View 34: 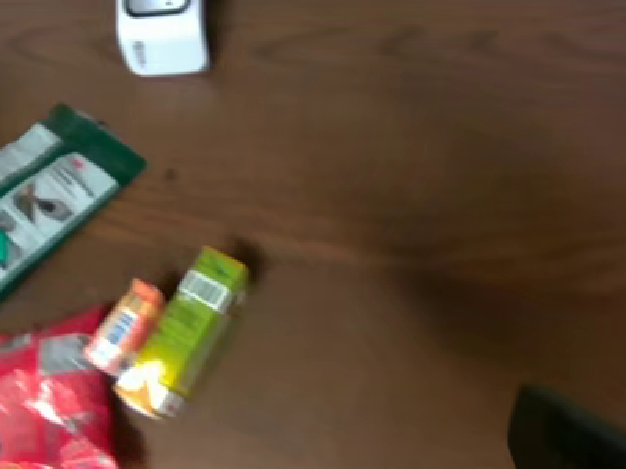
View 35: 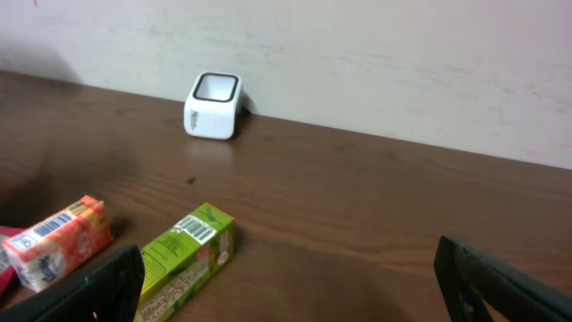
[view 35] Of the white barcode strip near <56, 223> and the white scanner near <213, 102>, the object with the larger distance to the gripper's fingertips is the white scanner.
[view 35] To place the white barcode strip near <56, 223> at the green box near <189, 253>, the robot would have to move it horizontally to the right in the image.
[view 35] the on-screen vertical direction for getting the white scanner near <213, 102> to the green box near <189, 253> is down
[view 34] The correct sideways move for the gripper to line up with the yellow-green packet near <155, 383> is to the left.
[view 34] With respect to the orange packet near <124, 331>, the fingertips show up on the right side of the frame.
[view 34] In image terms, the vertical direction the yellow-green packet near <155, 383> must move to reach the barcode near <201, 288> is up.
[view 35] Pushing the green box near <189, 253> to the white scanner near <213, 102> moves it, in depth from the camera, farther
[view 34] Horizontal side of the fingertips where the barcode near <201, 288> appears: left
